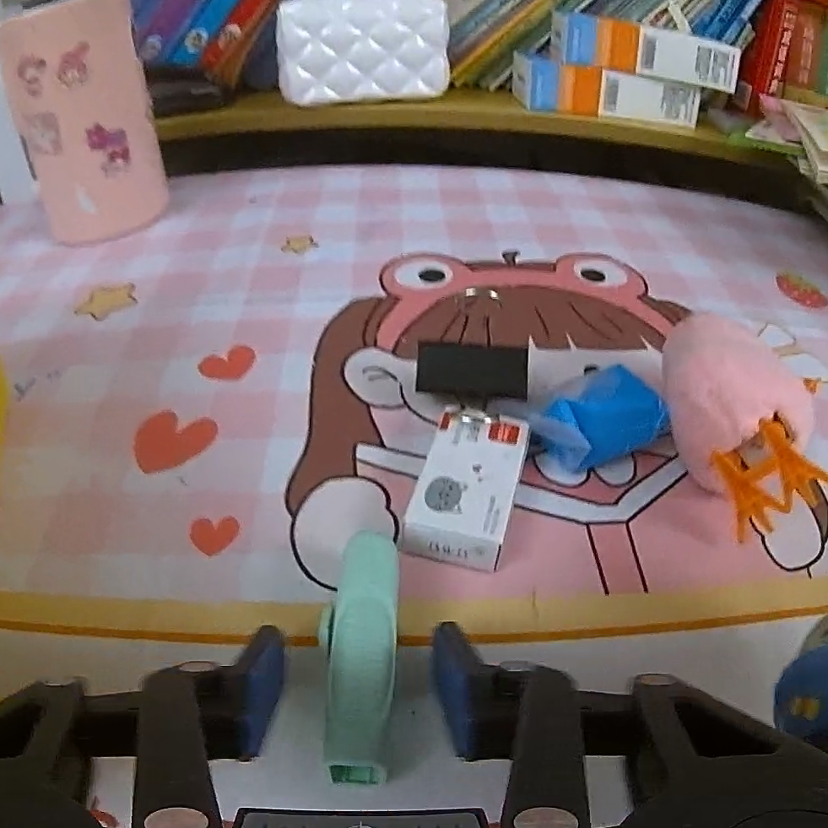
Prompt: Suppose the gripper picks items starting from the bottom of the frame and working up. Which of the black binder clip seen at column 471, row 370 or the pink cup seen at column 83, row 116 does it pick first?
Response: The black binder clip

Prompt: If the camera wanted to lean toward the blue packet seen at column 606, row 412, which way would it lean, right or left?
Response: Right

Prompt: Scanning the photo from top to bottom, do you reach the pink cup seen at column 83, row 116 after the blue packet seen at column 606, row 412?
Response: No

